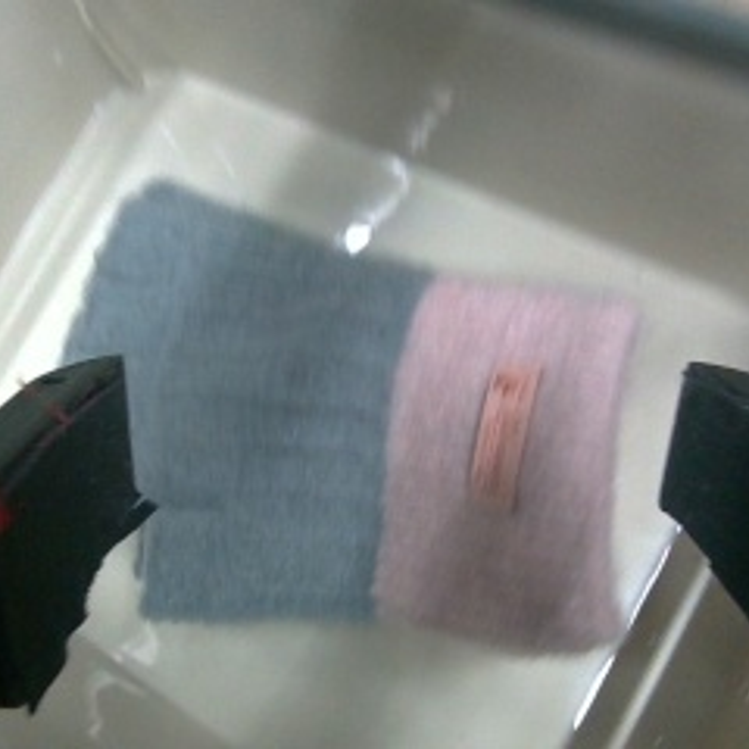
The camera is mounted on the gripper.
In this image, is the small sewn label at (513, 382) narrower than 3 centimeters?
yes
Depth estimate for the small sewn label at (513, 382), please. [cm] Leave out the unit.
14.6
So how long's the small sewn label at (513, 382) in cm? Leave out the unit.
3.0
